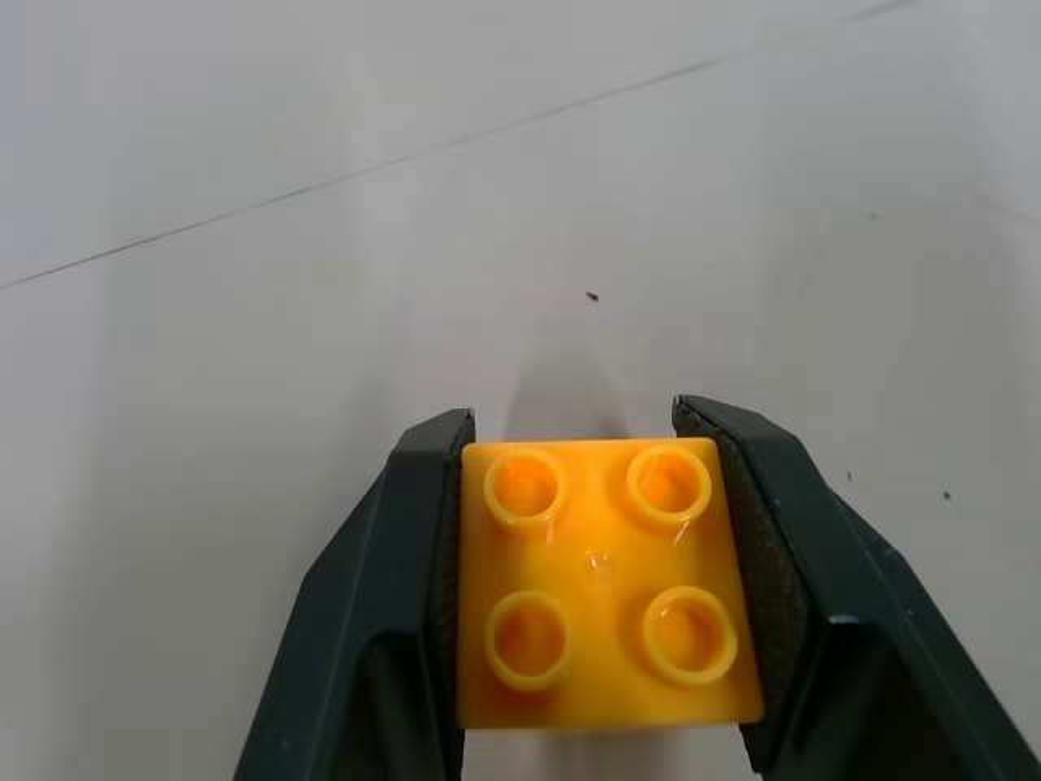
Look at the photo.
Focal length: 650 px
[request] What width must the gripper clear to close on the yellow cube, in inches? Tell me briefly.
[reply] It measures about 1.3 in.
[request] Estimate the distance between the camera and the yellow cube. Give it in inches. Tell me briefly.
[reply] It's roughly 2.8 in from the lens.
